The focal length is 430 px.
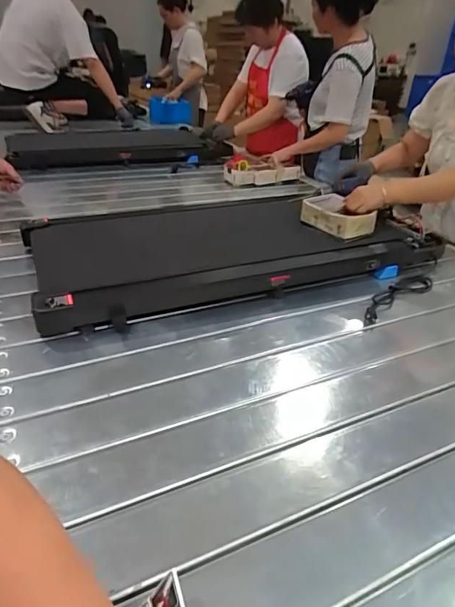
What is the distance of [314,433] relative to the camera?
0.660 meters

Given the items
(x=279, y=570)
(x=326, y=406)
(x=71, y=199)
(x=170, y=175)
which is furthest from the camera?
(x=170, y=175)

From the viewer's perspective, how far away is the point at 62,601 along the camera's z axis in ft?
0.761

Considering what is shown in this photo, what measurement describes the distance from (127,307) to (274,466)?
439 millimetres

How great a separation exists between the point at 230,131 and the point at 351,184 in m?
1.260

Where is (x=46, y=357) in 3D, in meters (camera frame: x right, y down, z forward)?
(-0.326, 0.097, 0.772)

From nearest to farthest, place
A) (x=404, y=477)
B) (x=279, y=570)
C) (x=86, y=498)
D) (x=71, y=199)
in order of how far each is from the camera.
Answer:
(x=279, y=570)
(x=86, y=498)
(x=404, y=477)
(x=71, y=199)

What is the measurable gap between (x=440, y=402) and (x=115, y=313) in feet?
2.021

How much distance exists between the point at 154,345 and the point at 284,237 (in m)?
0.698

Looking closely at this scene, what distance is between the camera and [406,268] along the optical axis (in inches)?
47.29

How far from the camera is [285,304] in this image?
1004 millimetres

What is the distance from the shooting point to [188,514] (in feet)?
1.702

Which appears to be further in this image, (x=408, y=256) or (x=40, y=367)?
(x=408, y=256)

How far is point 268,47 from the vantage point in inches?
88.88

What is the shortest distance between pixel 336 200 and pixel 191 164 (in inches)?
46.95

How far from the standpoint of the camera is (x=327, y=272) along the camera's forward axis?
1099 millimetres

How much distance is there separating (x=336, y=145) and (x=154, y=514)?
184.8cm

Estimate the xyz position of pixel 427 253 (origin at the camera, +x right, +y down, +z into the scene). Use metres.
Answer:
(0.541, -0.136, 1.183)

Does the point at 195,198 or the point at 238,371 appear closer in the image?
the point at 238,371

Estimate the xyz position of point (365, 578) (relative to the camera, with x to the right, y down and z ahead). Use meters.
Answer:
(0.151, 0.302, 0.474)

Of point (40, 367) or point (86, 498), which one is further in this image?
point (40, 367)

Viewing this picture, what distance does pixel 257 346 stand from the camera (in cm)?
84.8

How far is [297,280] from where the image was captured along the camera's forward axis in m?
1.063
